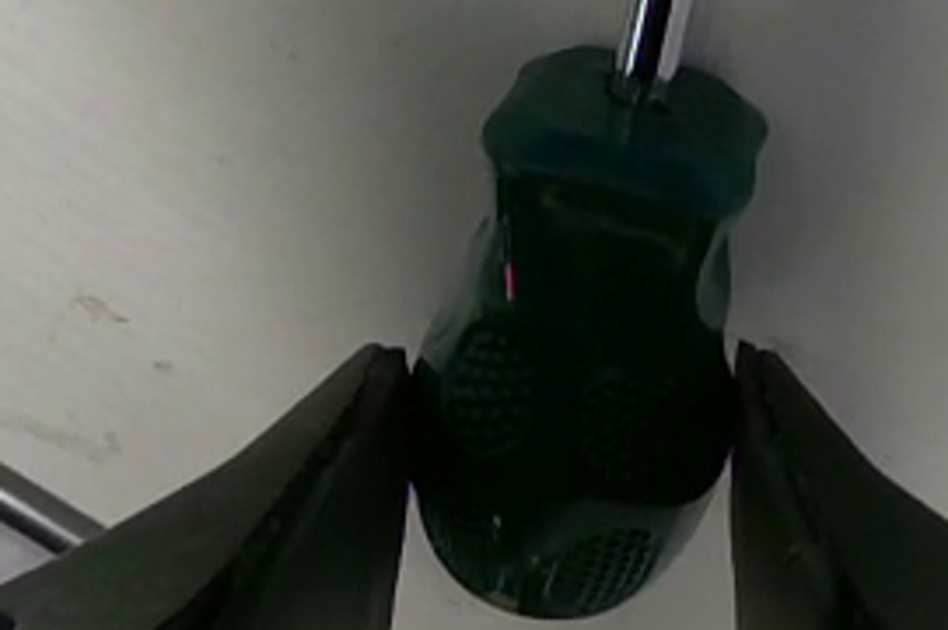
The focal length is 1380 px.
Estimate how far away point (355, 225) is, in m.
0.160
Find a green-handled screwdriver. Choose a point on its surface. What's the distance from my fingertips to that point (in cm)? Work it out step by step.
Where the fingertips would meet: at (572, 380), depth: about 14.9 cm
Green-handled screwdriver: at (571, 383), depth: about 13.1 cm
Forward = object depth - fingertip depth = 13.1 - 14.9 = -1.8 cm
Right of the fingertips: about 0.1 cm
Down from the fingertips: about -0.2 cm
Straight-line distance = sqrt(forward^2 + right^2 + down^2) = sqrt((-1.8)^2 + 0.1^2 + (-0.2)^2) = 1.8 cm
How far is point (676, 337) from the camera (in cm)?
13.2
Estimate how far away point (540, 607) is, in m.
0.144
